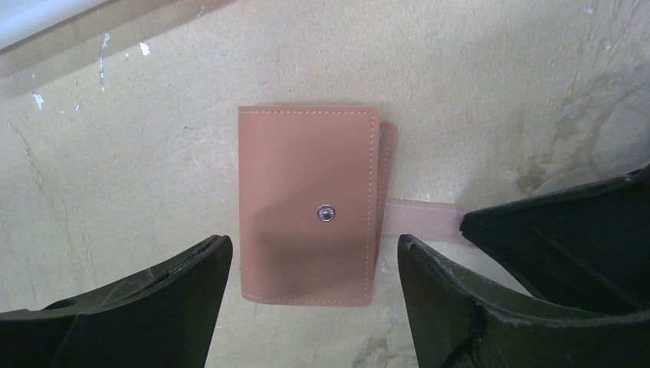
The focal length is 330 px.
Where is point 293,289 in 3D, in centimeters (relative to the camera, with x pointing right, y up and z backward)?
(-2.0, -5.4, -17.5)

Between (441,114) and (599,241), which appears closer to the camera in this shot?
(599,241)

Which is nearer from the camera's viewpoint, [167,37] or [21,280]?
[167,37]

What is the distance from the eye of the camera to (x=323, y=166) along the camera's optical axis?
15.9 centimetres

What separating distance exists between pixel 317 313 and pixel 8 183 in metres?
0.203

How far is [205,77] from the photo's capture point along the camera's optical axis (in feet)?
0.576

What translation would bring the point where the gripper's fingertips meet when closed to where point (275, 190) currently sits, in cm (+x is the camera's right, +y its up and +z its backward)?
(-1.9, 2.3, -1.6)

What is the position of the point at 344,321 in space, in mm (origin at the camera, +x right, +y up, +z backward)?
(9, -83, -202)

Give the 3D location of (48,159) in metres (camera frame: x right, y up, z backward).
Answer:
(-0.166, 0.016, -0.192)

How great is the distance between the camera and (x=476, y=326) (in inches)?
2.79

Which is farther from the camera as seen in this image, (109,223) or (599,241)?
(109,223)

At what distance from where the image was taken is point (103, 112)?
184 mm

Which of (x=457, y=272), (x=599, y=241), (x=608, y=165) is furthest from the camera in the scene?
(x=608, y=165)

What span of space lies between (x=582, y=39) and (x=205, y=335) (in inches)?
8.38

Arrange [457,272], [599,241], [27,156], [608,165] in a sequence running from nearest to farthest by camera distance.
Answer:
[457,272], [599,241], [608,165], [27,156]

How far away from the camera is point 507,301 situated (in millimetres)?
74

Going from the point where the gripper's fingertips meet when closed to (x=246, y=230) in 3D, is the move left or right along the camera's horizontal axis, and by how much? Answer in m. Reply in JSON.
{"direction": "left", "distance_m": 0.036}

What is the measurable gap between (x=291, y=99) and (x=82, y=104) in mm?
119

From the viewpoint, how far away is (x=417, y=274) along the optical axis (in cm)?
11.6

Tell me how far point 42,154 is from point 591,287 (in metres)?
0.286

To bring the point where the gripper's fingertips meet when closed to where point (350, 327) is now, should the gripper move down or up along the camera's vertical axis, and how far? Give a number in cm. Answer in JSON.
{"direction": "down", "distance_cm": 6.2}

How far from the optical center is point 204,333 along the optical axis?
0.380 ft

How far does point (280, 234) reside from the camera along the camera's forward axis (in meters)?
0.169

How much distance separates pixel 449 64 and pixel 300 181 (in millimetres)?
95

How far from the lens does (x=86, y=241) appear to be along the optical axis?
0.203 meters

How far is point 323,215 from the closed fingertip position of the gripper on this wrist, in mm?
20

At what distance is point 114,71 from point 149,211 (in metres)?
0.080
